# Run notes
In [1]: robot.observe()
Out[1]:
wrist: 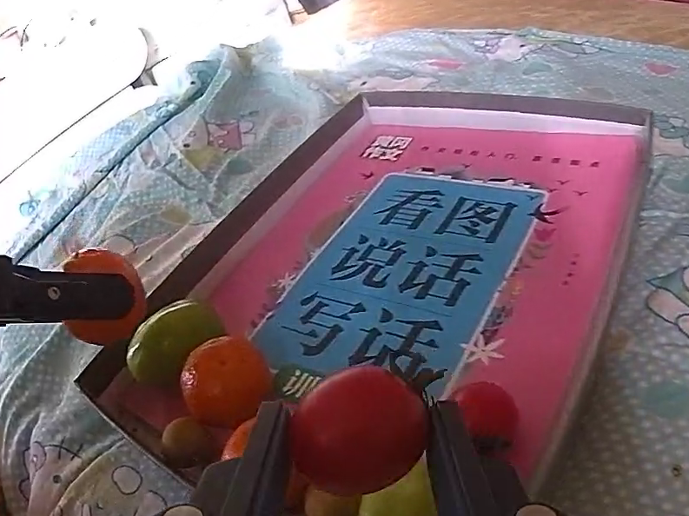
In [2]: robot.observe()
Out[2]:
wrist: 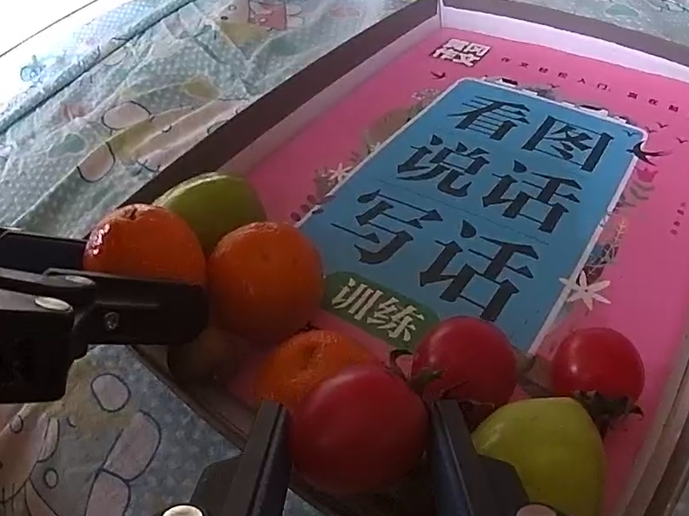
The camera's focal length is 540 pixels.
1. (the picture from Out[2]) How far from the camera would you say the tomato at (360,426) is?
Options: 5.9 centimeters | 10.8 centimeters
10.8 centimeters
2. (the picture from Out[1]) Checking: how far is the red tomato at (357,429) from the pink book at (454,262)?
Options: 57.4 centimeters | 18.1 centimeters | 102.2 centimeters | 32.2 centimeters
18.1 centimeters
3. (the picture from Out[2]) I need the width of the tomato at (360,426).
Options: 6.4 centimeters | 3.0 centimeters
3.0 centimeters
